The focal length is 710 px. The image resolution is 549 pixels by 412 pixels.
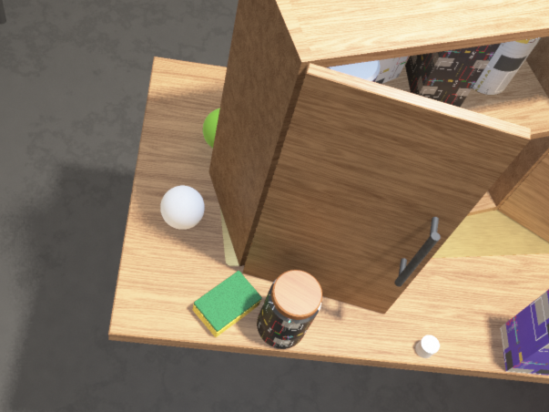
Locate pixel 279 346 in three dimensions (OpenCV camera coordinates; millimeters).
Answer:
(8, 202, 1015)

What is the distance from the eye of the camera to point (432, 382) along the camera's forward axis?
1808 mm

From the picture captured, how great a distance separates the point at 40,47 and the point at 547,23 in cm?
169.6

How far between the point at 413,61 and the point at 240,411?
1.018m

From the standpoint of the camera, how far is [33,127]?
1982mm

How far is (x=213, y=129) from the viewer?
3.720ft

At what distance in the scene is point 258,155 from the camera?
0.883 m

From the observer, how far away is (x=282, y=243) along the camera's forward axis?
97.2 cm

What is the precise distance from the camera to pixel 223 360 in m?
1.741

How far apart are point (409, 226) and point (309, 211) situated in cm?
12.4

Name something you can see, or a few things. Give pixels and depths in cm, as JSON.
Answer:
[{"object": "sponge", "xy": [227, 303], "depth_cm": 101.8}, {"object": "cylinder", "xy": [427, 346], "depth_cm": 104.3}, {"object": "ball", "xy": [182, 207], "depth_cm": 104.6}]

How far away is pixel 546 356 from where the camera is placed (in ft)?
3.313

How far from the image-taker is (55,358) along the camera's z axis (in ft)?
5.482

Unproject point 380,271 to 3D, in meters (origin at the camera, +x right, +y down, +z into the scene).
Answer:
(0.145, 0.090, 0.975)

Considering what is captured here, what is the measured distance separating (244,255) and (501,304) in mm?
421
